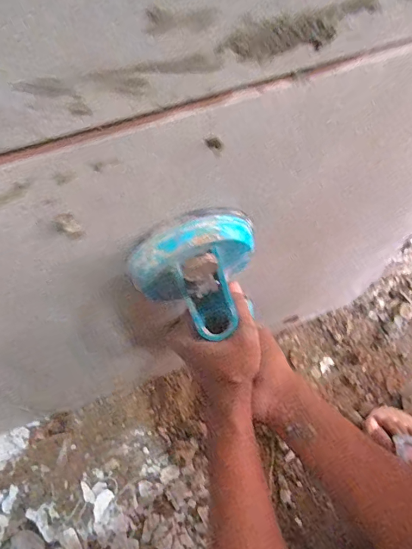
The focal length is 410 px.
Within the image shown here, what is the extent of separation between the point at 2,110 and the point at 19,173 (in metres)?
0.038

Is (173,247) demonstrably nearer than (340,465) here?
Yes

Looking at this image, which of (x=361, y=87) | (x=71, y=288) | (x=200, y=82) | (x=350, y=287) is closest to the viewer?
(x=200, y=82)

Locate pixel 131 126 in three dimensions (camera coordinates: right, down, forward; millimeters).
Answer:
(-39, -79, 219)

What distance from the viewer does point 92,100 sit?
19.8cm

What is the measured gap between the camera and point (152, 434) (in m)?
0.705

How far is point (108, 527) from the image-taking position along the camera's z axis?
2.119 feet

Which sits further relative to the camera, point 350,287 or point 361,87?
point 350,287

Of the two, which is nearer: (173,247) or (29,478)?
(173,247)

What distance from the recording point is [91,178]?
238mm

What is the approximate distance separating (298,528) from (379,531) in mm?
68

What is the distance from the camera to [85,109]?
0.201 meters

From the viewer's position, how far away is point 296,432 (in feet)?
1.320

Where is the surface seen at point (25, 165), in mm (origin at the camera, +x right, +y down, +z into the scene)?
(-95, -57, 216)

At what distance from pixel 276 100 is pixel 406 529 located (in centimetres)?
35.2

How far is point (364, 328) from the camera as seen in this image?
2.619ft

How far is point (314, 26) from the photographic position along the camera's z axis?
207mm

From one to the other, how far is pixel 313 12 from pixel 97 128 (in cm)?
12.1

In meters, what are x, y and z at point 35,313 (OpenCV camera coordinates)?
(-0.150, 0.034, 0.364)

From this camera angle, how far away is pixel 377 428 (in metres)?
0.674

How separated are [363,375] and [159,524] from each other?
0.429 metres

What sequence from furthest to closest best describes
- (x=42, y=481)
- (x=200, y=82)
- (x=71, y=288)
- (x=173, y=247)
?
(x=42, y=481)
(x=71, y=288)
(x=173, y=247)
(x=200, y=82)

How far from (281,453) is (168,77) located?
0.346 metres
